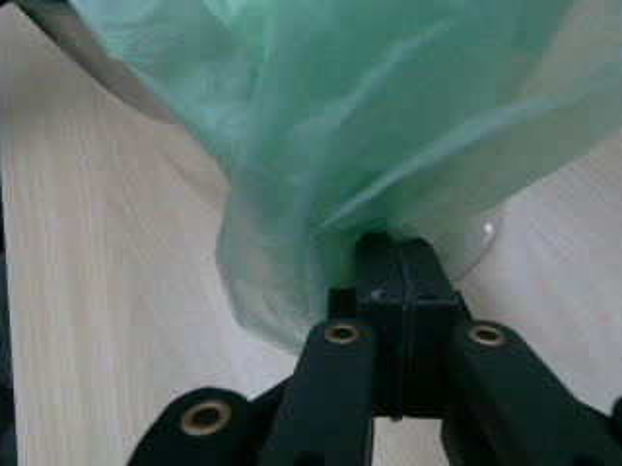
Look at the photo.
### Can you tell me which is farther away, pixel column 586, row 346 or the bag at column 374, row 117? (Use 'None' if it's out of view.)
pixel column 586, row 346

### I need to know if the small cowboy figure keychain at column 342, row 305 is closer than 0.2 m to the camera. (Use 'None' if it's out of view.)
None

